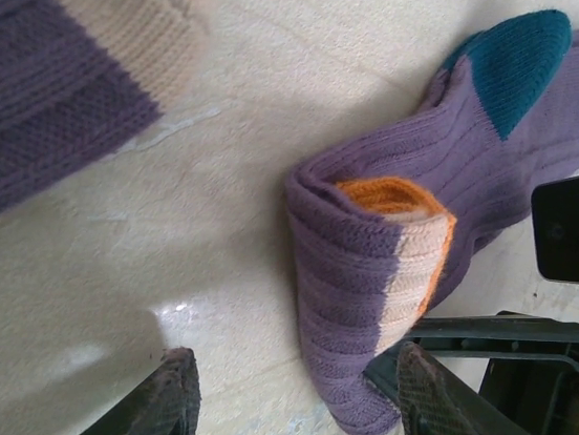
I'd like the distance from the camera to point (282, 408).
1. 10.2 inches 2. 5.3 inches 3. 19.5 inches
2.
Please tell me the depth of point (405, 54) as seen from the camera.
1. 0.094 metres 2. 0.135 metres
2.
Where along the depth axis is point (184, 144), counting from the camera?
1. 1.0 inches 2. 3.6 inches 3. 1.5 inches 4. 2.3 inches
2.
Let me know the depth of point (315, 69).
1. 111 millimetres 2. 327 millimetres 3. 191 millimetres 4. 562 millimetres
1.
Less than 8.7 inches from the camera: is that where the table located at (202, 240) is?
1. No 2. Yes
2.
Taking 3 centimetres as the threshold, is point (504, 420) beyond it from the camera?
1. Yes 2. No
1.
